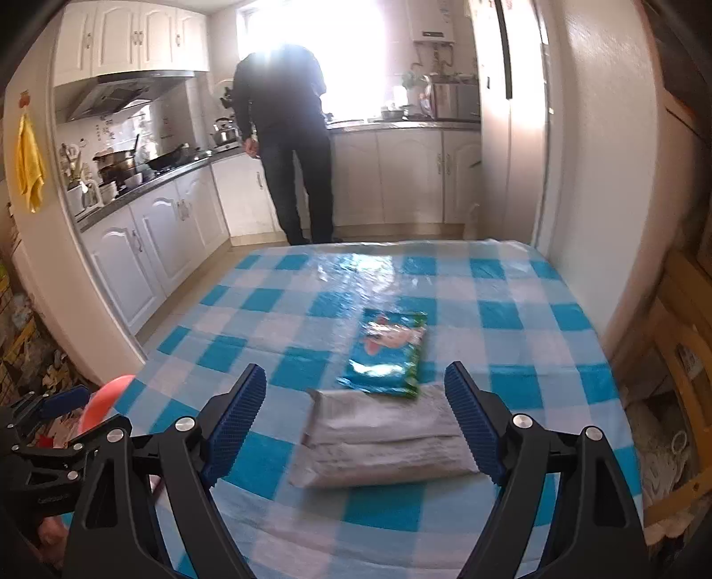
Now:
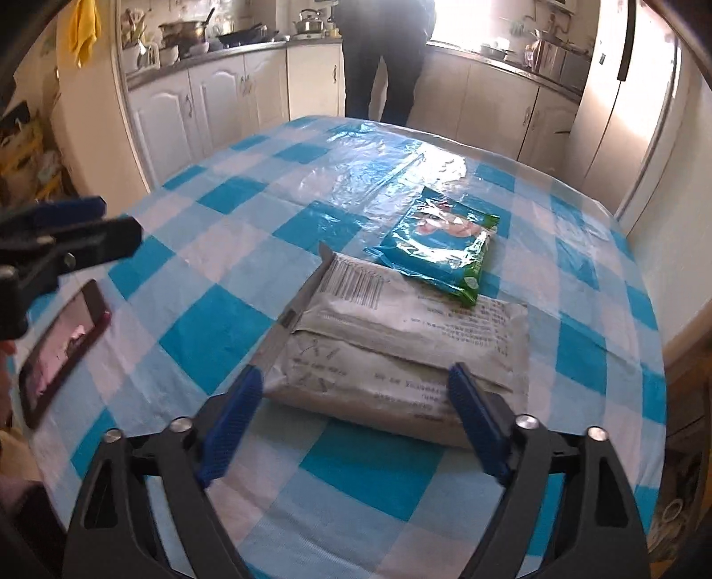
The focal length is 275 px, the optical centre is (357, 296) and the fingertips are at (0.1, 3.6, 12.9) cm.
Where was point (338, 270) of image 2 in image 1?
[325, 402]
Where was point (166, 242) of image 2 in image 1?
[188, 403]
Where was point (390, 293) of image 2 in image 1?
[361, 406]
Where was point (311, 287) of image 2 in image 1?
[311, 417]
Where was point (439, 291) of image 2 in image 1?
[391, 395]
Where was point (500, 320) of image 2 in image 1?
[438, 396]
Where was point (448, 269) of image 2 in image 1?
[394, 378]
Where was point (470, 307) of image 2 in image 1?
[414, 397]
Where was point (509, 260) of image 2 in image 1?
[440, 344]
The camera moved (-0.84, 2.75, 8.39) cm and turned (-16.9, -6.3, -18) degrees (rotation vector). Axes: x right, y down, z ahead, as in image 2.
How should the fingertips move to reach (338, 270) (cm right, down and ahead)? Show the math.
In image 1: (325, 402)
Lens distortion: too large to triangulate
Estimated depth ≈ 14.7 cm
Right of the camera = (x - centre x) * depth / focal length = (338 - 357) * 14.7 / 275 = -1.0 cm
Down from the camera = (y - centre y) * depth / focal length = (270 - 296) * 14.7 / 275 = -1.4 cm
From the fingertips = (right, down, depth) - fingertips = (-1.0, -1.4, 14.7) - (0.1, 3.6, 12.9) = (-1.1, -5.0, 1.8) cm
Would closing now pinch that exact spot? no
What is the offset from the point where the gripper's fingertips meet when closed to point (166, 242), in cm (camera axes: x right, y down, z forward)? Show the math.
In image 1: (188, 403)
Lens distortion: too large to triangulate
Estimated depth ≈ 18.3 cm
Right of the camera ≈ -15.7 cm
Down from the camera ≈ -4.4 cm
From the fingertips = (right, down, depth) - fingertips = (-15.7, -4.4, 18.3) - (0.1, 3.6, 12.9) = (-15.8, -8.0, 5.4) cm
Would closing now pinch that exact spot? no
